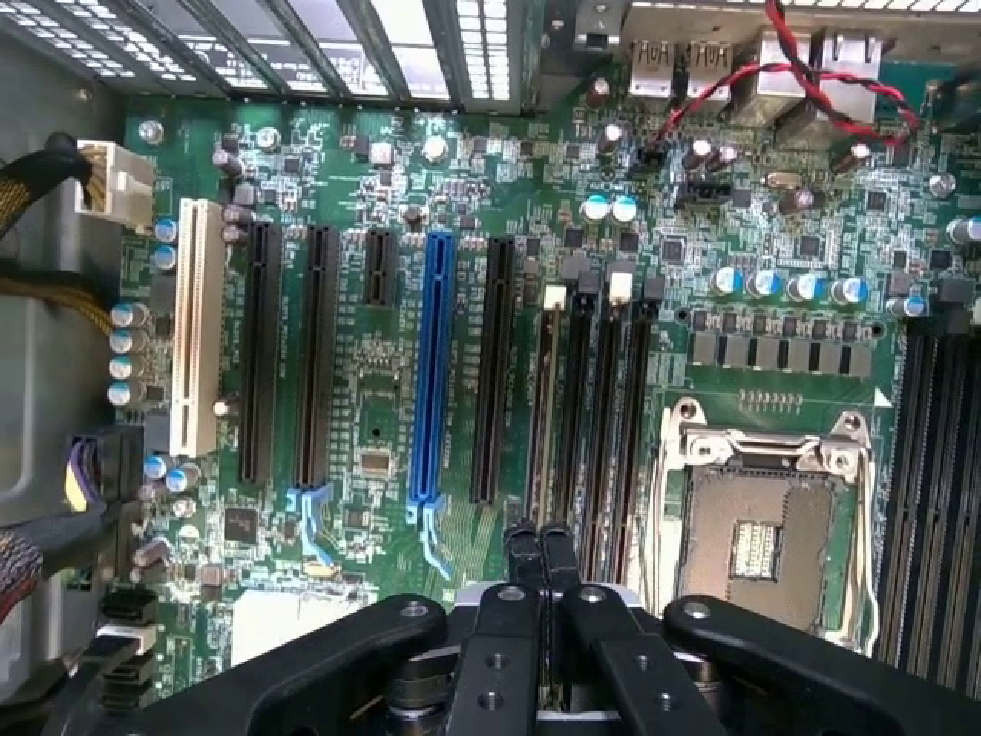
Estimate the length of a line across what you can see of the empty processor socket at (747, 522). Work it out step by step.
Physical size ≈ 7.0 cm
Opposite edges: (658, 515), (869, 532)
Size in pixels = √((869 − 658)² + (532 − 515)²) = 212 px
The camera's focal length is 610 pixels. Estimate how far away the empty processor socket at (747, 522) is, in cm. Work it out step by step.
Distance from the camera = focal length × physical size ÷ size in pixels = 610 × 7.0 ÷ 212 = 20.1 cm
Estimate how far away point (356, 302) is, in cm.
21.0
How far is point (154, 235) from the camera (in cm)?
21.0
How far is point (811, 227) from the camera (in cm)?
20.2
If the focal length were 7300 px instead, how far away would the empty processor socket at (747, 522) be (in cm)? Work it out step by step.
Distance from the camera = focal length × physical size ÷ size in pixels = 7300 × 7.0 ÷ 212 = 241.0 cm
